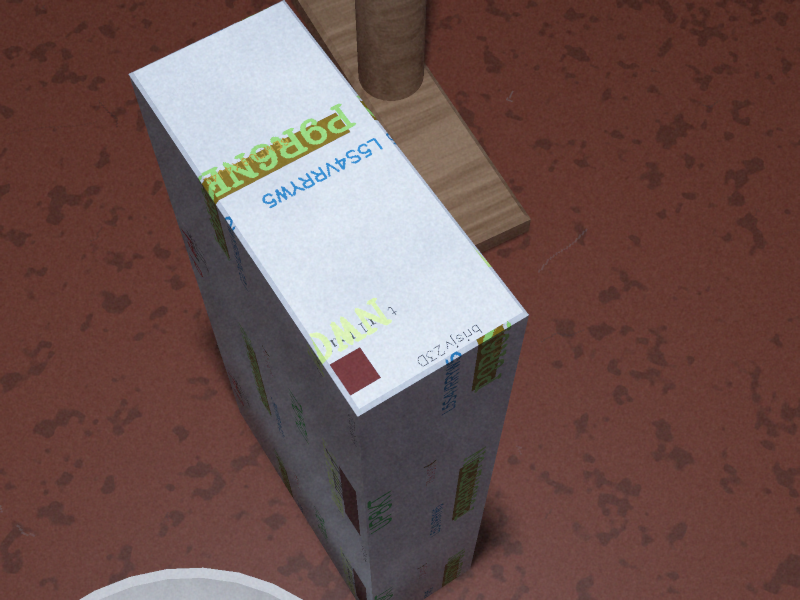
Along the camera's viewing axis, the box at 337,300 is 19.9 centimeters out.
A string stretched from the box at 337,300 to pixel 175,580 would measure 16.6 centimeters.
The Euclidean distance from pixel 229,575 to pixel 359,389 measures 16.2 centimeters.
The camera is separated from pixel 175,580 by 33.3 centimeters.
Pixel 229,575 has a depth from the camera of 33.3 centimeters.
